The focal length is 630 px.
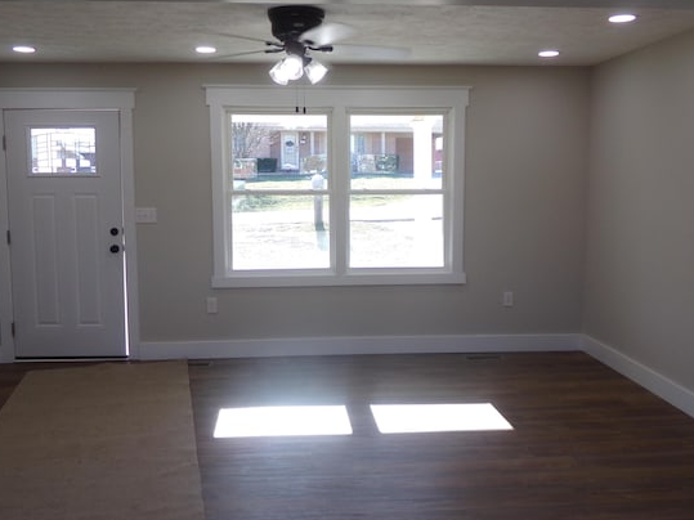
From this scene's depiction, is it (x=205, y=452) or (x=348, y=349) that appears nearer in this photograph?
(x=205, y=452)

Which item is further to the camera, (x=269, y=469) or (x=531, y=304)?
(x=531, y=304)

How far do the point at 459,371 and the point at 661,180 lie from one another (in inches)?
77.9

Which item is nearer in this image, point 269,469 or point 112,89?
point 269,469

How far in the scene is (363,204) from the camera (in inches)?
209

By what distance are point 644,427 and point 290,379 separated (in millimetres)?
2373

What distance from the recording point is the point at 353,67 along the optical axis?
5.08 meters

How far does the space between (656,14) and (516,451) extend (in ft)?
8.26

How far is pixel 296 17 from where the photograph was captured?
3.22 metres

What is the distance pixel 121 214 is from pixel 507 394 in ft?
10.7

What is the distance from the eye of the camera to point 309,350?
5.30 meters

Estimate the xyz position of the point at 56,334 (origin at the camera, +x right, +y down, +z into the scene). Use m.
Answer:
(-2.38, 0.60, 5.22)

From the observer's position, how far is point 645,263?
175 inches

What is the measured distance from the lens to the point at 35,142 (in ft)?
16.5

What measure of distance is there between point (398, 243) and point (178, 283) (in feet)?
6.10

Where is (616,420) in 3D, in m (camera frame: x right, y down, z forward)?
(1.66, 0.99, 3.92)

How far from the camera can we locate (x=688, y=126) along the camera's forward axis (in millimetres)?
3921

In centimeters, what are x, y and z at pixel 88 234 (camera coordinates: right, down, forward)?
(-208, -20, 512)

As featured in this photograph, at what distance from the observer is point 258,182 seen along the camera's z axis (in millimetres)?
5251

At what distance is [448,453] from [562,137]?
3.00 metres

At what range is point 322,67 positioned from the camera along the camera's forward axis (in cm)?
351
